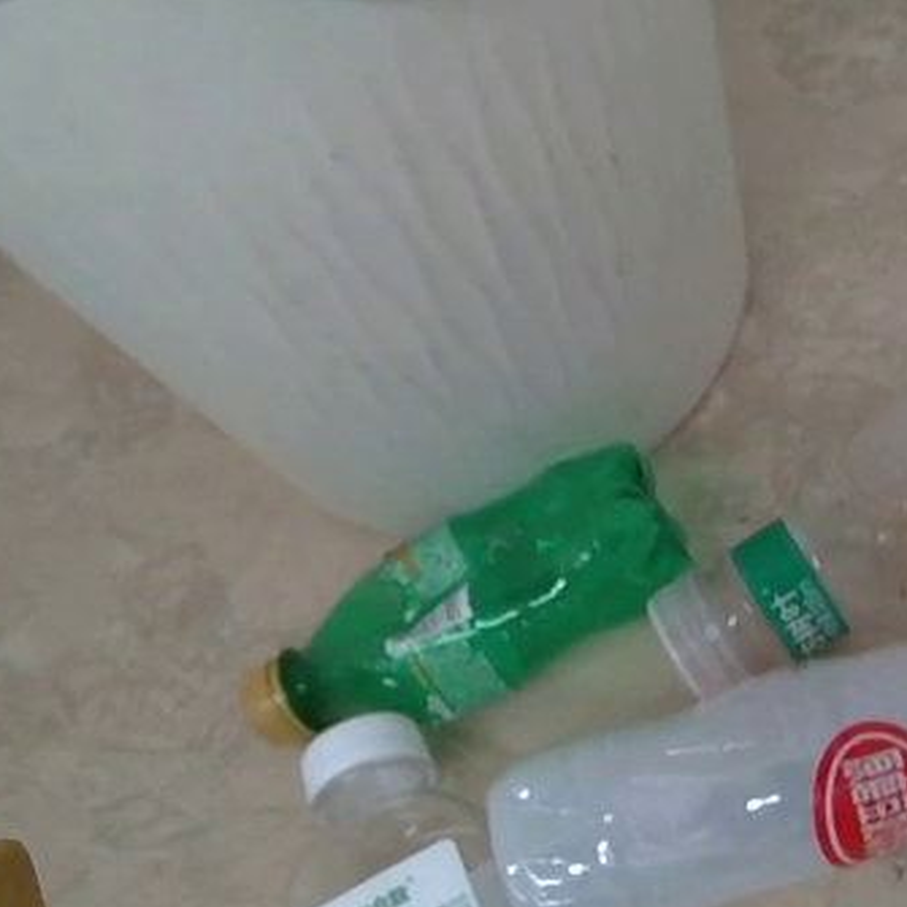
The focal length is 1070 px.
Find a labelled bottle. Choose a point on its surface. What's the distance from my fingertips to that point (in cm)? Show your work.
Where the fingertips would meet: pixel (572, 895), depth ≈ 9.4 cm
Labelled bottle: pixel (846, 759), depth ≈ 26.7 cm
Forward = object depth - fingertip depth = 26.7 - 9.4 = 17.3 cm
Right of the fingertips ≈ 7.0 cm
Down from the fingertips ≈ 2.9 cm
Straight-line distance = √(forward² + right² + down²) = √(17.3² + 7.0² + 2.9²) = 18.9 cm
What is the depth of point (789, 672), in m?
0.29
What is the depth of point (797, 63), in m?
0.47
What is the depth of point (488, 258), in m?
0.28
